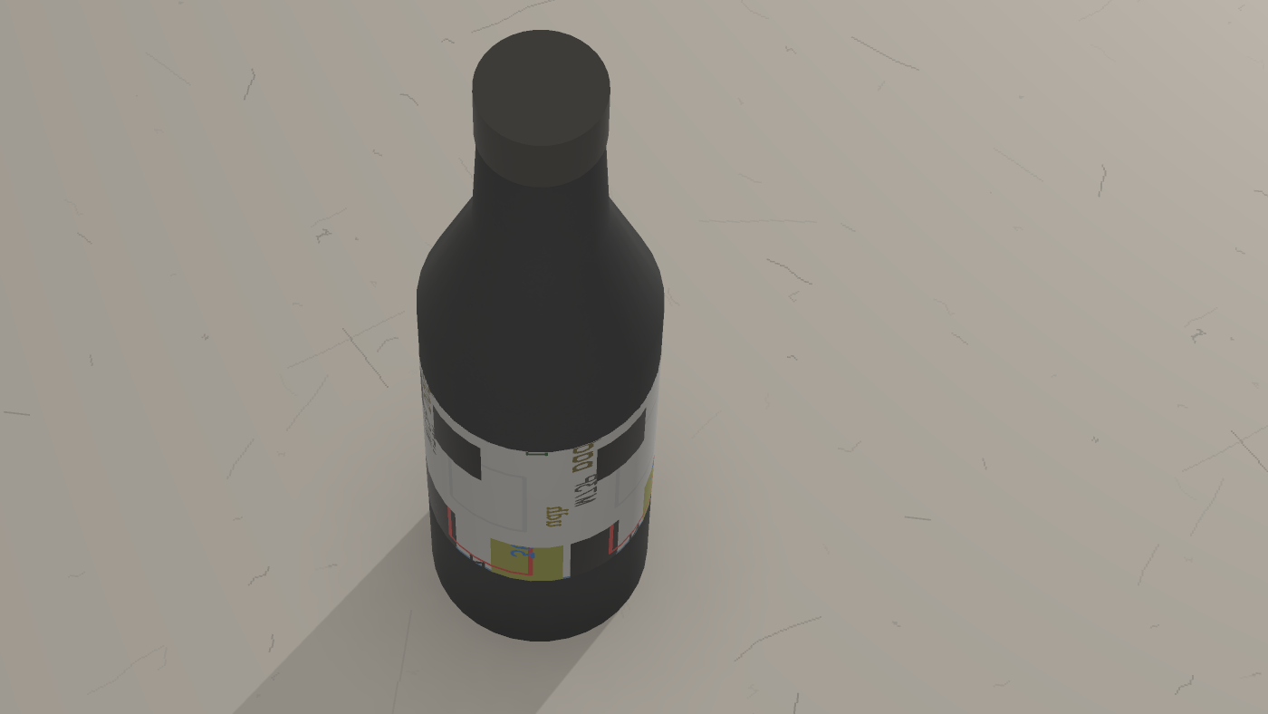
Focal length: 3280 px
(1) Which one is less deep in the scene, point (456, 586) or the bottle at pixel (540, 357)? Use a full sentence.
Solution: In the depth comparison of point (456, 586) and the bottle at pixel (540, 357), the closer one is the bottle at pixel (540, 357).
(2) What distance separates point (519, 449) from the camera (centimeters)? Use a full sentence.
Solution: The camera is separated from point (519, 449) by 79.7 cm.
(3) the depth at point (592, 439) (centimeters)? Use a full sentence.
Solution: Point (592, 439) lies at roughly 79.8 cm from the camera.
